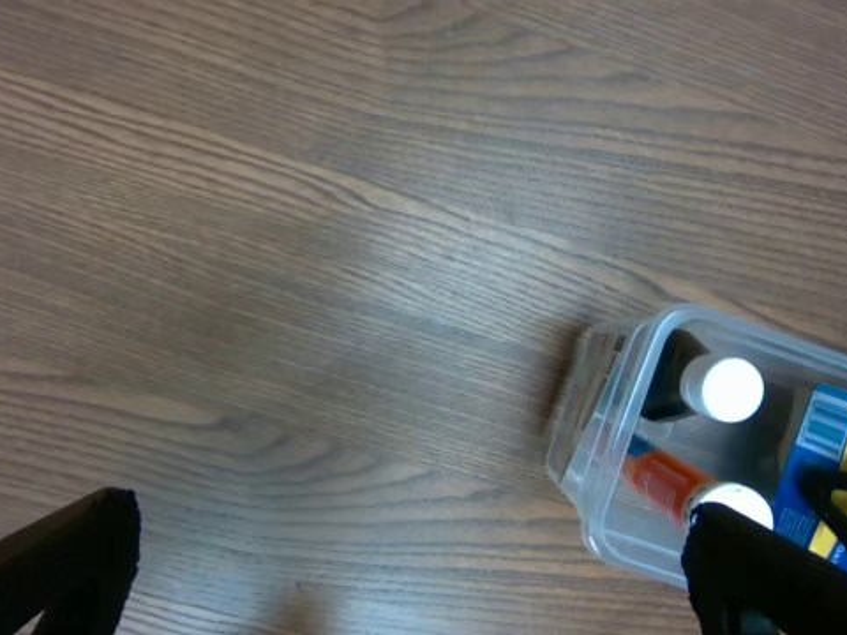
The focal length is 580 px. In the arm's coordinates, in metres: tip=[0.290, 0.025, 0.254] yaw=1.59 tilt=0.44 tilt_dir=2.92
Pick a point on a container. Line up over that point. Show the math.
Container: at (738, 450)
Where the gripper would land: (361, 362)
Offset right in the picture ≈ 0.253 m
Offset up in the picture ≈ -0.059 m
Picture right, in the arm's axes = (cos(yaw), sin(yaw)) = (cos(1.59), sin(1.59)) = (-0.019, 1.000)
Picture up, in the arm's axes = (-sin(yaw), cos(yaw)) = (-1.000, -0.019)
Move = offset right × picture right + offset up × picture up = 0.253 × (-0.019, 1.000) + (-0.059) × (-1.000, -0.019) = (0.054, 0.254) m
Goal = tip + move = (0.290, 0.025) + (0.054, 0.254) = (0.344, 0.279) m
Length of the move = √(0.054² + 0.254²) = 0.260 m
Lined up before moving (within 0.02 m)? 0.260 ≥ 0.02, so no
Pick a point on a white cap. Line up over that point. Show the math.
White cap: at (722, 385)
Where the gripper would land: (361, 362)
Offset right in the picture ≈ 0.159 m
Offset up in the picture ≈ 0.001 m
Picture right, in the arm's axes = (cos(yaw), sin(yaw)) = (cos(1.59), sin(1.59)) = (-0.019, 1.000)
Picture up, in the arm's axes = (-sin(yaw), cos(yaw)) = (-1.000, -0.019)
Move = offset right × picture right + offset up × picture up = 0.159 × (-0.019, 1.000) + 0.001 × (-1.000, -0.019) = (-0.004, 0.159) m
Goal = tip + move = (0.290, 0.025) + (-0.004, 0.159) = (0.286, 0.184) m
Length of the move = √((-0.004)² + 0.159²) = 0.159 m
Lined up before moving (within 0.02 m)? 0.159 ≥ 0.02, so no
